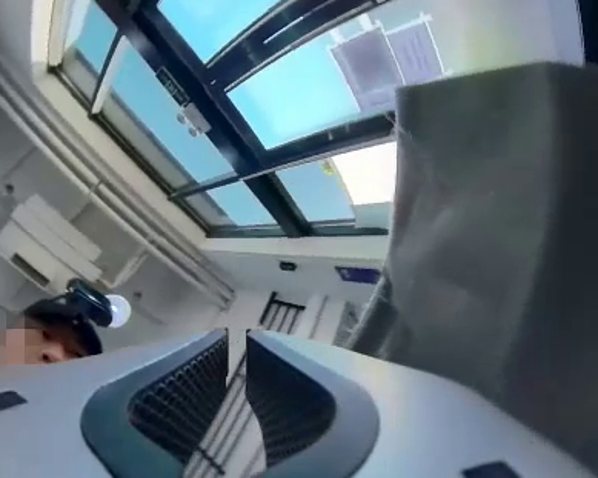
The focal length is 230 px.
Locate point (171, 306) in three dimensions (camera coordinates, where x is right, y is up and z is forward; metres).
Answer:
(-2.366, -1.361, 3.939)

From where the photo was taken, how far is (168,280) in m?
3.905

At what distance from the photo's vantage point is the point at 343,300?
302.5cm

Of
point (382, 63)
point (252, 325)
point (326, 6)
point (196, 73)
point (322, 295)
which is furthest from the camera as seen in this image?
point (252, 325)

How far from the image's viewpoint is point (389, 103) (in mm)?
1246

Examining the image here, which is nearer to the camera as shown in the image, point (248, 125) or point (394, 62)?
point (394, 62)

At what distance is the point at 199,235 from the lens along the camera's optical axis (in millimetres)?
3660

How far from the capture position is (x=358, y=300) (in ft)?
9.409

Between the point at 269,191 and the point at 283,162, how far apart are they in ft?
1.496

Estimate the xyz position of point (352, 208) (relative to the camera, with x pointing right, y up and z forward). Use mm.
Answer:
(496, 274, 2160)

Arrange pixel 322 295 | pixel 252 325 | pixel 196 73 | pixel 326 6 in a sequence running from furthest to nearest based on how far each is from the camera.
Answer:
pixel 252 325 > pixel 322 295 > pixel 196 73 > pixel 326 6

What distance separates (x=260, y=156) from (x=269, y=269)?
1666 millimetres

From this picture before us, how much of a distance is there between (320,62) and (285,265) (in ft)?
7.191

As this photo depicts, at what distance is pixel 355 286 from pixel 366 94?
192.6 centimetres

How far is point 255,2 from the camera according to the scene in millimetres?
916

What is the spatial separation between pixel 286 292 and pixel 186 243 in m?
1.801

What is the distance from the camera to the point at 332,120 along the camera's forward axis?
57.53 inches

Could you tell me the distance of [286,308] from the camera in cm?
384.3

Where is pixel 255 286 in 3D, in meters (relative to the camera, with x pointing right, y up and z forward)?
(-0.705, -0.816, 3.878)

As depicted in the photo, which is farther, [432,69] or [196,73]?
[196,73]

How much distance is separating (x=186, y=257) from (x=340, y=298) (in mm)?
2496

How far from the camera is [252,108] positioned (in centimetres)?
154.7

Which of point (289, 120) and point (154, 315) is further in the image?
point (154, 315)
